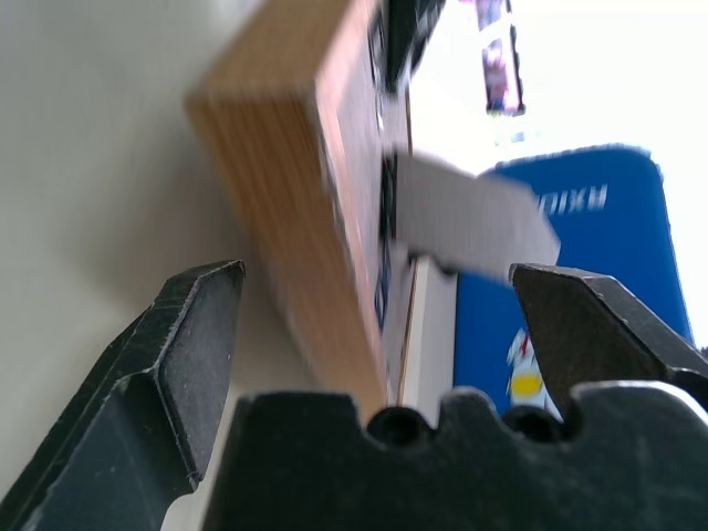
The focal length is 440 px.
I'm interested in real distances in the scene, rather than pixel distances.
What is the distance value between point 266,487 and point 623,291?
65mm

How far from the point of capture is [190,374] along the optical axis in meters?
0.068

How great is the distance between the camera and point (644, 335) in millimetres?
63

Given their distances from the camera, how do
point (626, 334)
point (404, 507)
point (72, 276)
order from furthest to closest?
point (72, 276) > point (626, 334) > point (404, 507)

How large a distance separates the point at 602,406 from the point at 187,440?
57 millimetres

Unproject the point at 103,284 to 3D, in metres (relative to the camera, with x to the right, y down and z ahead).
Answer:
(-0.056, 0.004, 0.099)

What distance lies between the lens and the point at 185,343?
0.067 m

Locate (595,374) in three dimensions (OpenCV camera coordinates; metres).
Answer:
(0.041, 0.018, 0.072)

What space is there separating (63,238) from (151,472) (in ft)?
0.184

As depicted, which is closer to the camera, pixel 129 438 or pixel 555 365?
pixel 129 438

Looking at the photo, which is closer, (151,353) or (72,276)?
(151,353)

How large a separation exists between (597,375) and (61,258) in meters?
0.105

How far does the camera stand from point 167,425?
0.062m

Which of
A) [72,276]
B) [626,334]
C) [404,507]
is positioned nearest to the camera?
[404,507]

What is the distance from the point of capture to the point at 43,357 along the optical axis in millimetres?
89

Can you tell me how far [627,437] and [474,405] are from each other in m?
0.017

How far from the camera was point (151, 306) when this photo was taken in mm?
71

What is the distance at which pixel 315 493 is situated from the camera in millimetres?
43

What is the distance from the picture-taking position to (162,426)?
6.2 cm

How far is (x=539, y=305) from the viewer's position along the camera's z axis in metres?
0.093

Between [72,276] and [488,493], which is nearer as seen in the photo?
[488,493]

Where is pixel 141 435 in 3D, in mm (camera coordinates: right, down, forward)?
(-29, 24, 61)

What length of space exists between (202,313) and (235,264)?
1.7 centimetres
